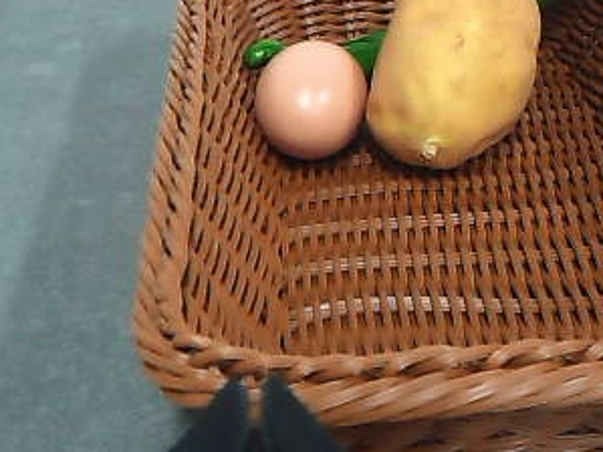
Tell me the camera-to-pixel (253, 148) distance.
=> About 13.3 inches.
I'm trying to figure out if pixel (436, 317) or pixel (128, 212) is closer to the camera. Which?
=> Pixel (436, 317).
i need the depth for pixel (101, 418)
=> About 10.9 inches.
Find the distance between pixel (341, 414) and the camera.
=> About 7.7 inches.
